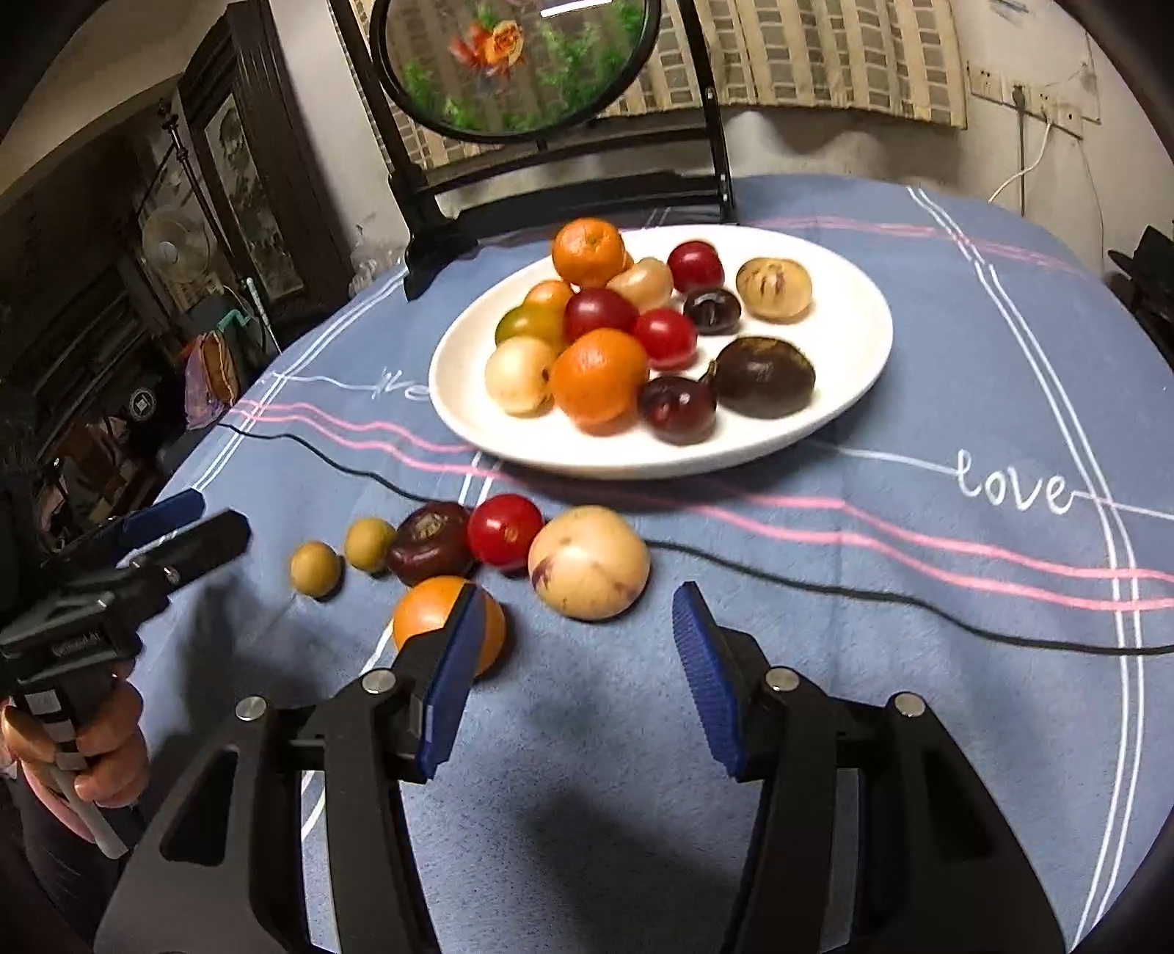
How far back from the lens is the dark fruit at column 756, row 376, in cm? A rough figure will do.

Approx. 17 cm.

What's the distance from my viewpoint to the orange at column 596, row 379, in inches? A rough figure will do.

Approx. 7 in.

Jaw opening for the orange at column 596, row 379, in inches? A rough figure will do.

Approx. 2 in.

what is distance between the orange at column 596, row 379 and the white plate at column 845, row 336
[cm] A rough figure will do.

Approx. 13 cm.

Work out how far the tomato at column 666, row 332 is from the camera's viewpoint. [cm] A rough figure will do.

Approx. 21 cm.

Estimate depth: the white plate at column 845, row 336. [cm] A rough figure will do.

Approx. 20 cm.

